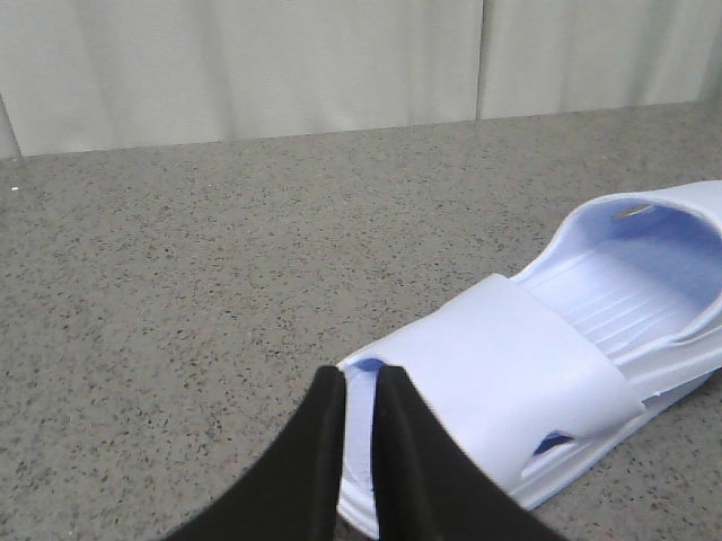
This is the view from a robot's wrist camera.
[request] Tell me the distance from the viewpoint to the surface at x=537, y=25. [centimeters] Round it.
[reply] 53 cm
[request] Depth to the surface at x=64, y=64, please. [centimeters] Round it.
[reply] 47 cm
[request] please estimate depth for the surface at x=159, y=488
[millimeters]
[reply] 245 mm
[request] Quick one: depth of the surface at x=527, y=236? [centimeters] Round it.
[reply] 41 cm
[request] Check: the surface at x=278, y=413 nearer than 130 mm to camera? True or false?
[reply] false
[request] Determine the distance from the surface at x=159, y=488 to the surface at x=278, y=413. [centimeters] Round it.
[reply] 6 cm
